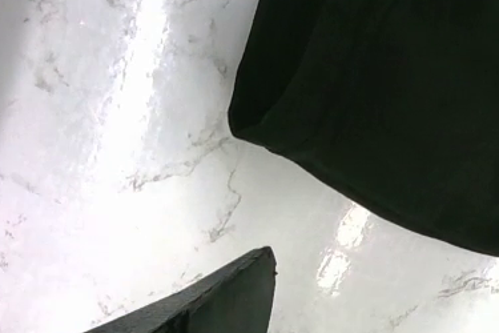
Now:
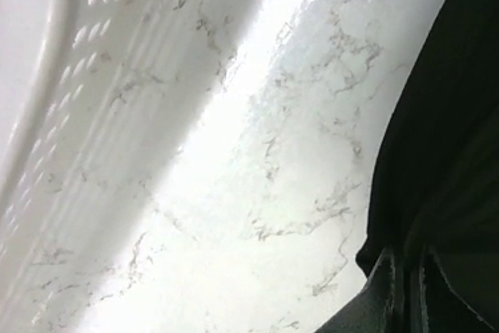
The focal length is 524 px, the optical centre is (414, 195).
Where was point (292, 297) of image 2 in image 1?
[188, 248]
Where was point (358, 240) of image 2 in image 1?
[248, 170]
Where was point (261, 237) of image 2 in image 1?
[136, 187]
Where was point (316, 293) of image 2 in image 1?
[214, 239]
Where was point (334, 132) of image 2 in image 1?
[191, 52]
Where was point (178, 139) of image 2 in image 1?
[5, 86]
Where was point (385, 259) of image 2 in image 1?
on the gripper
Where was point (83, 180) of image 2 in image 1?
out of view
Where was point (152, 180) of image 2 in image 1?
out of view
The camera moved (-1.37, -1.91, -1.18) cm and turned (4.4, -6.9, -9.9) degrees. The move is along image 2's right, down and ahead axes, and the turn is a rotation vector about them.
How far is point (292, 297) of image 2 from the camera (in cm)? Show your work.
In image 1: (188, 248)
Lens distortion: small
Corrected for the turn = (188, 248) rotated by (-4.4, 6.9, 9.9) degrees = (249, 253)
Parallax in y = 253 − 297 = -44 px
Pixels from centre = 253 − 195 = 58 px
Depth = (focal length × move down − pixels from centre × move ahead) / parallax = (524 × (-1.91) − 58 × (-1.18)) / (-44) = (-1000.84 − (-68.44)) / (-44) = -932.4 / (-44) = 21.2 cm
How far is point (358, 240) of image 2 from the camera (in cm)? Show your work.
In image 1: (248, 170)
Lens distortion: small
Corrected for the turn = (248, 170) rotated by (-4.4, 6.9, 9.9) degrees = (318, 188)
Parallax in y = 188 − 240 = -52 px
Pixels from centre = 188 − 195 = -7 px
Depth = (focal length × move down − pixels from centre × move ahead) / parallax = (524 × (-1.91) − (-7) × (-1.18)) / (-52) = (-1000.84 − 8.26) / (-52) = -1009.1 / (-52) = 19.4 cm
